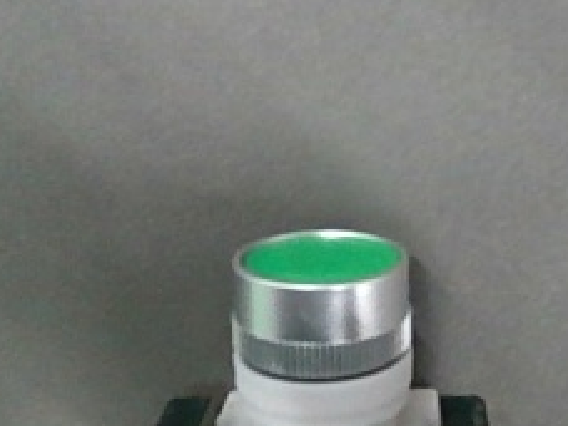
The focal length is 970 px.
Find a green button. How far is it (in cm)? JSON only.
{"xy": [307, 257], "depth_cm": 15.0}
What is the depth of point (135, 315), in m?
0.165
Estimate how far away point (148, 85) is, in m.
0.159
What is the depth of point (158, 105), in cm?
16.0
